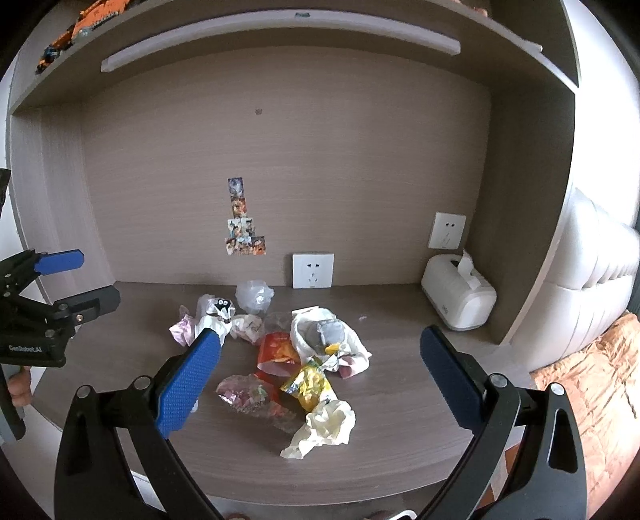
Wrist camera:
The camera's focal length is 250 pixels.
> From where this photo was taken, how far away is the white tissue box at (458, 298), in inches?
15.7
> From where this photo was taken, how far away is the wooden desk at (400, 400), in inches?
12.0
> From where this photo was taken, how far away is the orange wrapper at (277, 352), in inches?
13.0
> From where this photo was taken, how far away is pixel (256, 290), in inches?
16.5
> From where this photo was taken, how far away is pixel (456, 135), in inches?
15.2
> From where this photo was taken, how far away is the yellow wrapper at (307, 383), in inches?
11.7
